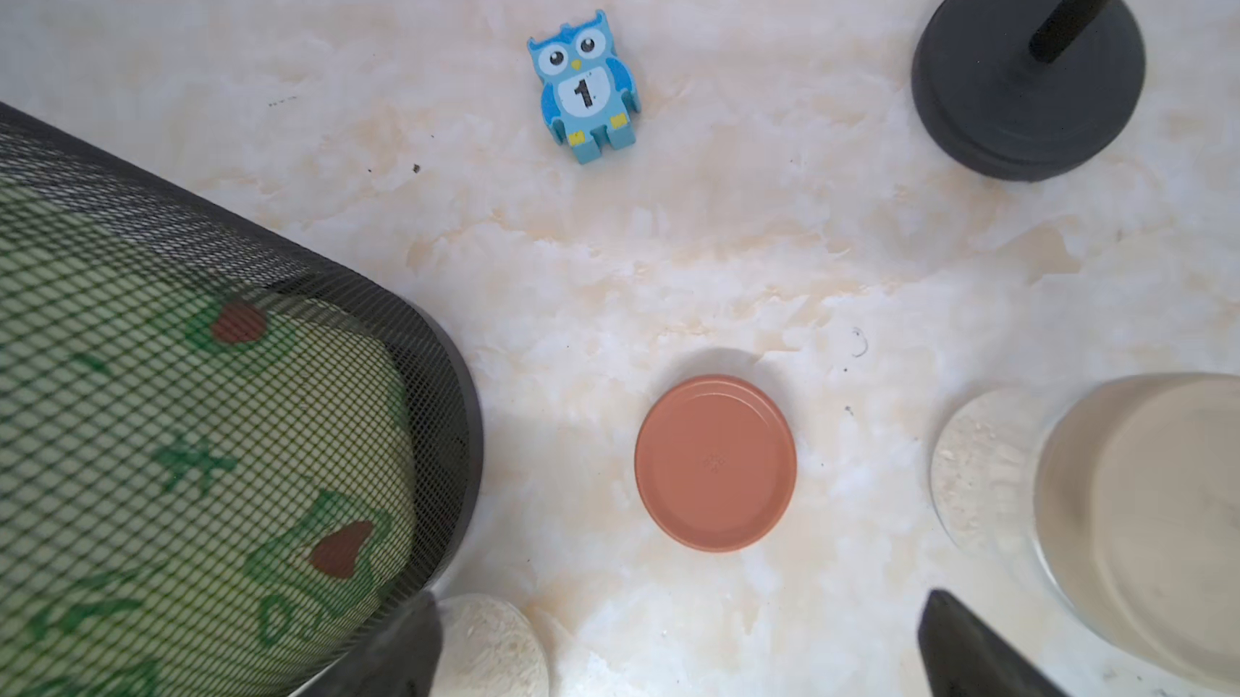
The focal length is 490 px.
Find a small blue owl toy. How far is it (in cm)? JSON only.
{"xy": [591, 89], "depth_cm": 26.6}
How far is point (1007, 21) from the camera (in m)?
0.258
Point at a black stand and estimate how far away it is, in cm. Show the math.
Location: (1027, 71)
Opposite edges: (924, 28), (1145, 68)
Span in pixels = √((1145 - 924)² + (68 - 28)²) = 225 px
Real span ≈ 11.2 cm
Depth = focal length × real span / span in pixels = 490 × 11.2 / 225 = 24.4 cm
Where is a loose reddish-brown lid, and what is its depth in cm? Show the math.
Location: (715, 461)
Opposite edges: (634, 464), (796, 464)
Span in pixels = 796 - 634 = 162 px
Real span ≈ 8.0 cm
Depth = focal length × real span / span in pixels = 490 × 8.0 / 162 = 24.2 cm
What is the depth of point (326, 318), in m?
0.204
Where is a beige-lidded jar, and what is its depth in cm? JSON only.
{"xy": [1218, 530], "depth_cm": 13.2}
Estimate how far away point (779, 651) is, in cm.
24.4
